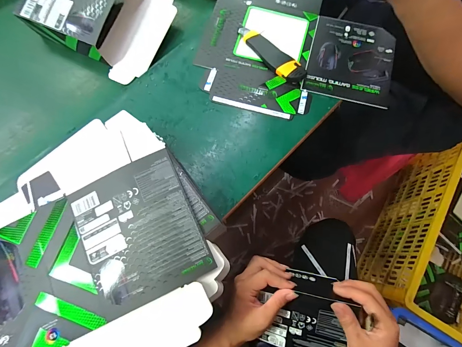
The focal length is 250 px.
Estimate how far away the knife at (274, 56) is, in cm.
46.0
